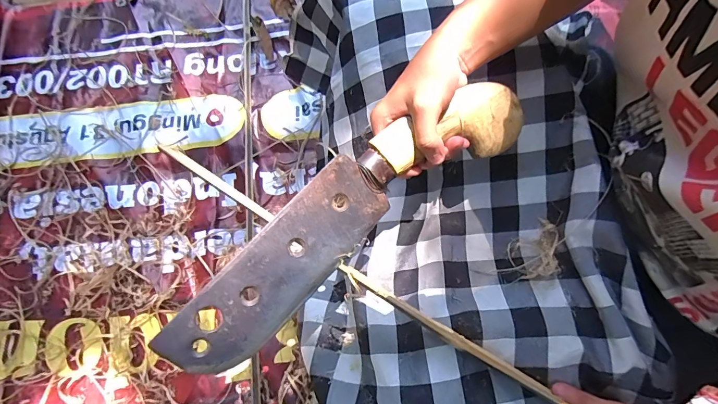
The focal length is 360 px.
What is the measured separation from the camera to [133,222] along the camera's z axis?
571 millimetres

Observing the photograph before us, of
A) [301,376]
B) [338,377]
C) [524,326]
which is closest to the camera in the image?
[524,326]

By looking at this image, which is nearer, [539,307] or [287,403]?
[539,307]

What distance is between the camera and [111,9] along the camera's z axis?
2.306 feet

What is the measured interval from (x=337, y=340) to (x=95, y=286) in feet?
1.27

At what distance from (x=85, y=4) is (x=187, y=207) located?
0.49 meters

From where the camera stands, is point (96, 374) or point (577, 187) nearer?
point (577, 187)

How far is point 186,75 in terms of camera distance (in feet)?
2.15

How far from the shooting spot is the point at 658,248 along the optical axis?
1.017 ft

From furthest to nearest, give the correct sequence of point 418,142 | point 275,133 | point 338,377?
point 275,133 → point 338,377 → point 418,142

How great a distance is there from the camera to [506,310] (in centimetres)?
35.7

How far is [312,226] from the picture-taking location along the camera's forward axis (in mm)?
306

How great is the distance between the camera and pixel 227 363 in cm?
29.1

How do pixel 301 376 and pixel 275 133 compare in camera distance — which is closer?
pixel 301 376

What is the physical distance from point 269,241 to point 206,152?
14.85 inches

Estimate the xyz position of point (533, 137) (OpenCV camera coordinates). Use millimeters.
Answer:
(195, -73, 407)

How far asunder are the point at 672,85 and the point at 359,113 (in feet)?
0.93

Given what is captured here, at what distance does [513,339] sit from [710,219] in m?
0.18

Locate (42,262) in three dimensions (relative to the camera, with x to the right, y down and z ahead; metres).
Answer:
(-0.483, 0.092, 0.553)

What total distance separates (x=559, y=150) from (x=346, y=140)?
24.5 cm

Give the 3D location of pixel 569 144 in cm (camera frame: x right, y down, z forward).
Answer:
(23.2, -6.3, 40.1)

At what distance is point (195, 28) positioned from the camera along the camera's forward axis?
26.74 inches

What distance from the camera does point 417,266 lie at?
404 millimetres
